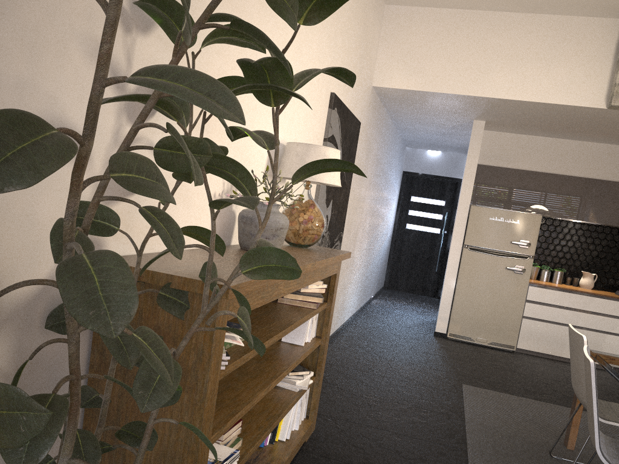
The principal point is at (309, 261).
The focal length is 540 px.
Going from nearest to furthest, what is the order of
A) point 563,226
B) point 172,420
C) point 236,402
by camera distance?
point 172,420 < point 236,402 < point 563,226

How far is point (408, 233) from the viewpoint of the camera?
1028 cm

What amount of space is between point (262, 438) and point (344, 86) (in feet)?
10.0

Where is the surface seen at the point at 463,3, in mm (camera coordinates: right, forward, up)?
(1490, 5162, 2491)

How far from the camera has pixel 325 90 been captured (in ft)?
12.6

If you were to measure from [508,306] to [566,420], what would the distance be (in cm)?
229

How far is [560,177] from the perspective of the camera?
6.58 metres

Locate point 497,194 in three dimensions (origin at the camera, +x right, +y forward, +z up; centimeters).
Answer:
(238, 678, 84)

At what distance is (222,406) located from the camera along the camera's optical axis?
6.73ft

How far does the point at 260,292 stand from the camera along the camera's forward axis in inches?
75.3

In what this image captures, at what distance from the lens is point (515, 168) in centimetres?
671

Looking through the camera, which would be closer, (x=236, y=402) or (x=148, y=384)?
(x=148, y=384)

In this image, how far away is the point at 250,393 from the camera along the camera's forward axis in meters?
2.23

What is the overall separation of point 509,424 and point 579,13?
12.5 feet

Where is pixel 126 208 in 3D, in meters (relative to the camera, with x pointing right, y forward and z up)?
(-0.60, 1.75, 0.17)

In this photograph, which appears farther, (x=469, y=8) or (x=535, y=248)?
(x=535, y=248)

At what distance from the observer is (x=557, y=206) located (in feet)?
21.7

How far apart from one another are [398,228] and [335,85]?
21.0ft

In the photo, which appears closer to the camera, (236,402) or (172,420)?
(172,420)

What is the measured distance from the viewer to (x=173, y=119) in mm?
1186

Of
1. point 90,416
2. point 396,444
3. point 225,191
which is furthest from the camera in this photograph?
point 396,444

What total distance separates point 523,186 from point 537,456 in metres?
4.03

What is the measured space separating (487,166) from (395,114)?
4.43ft
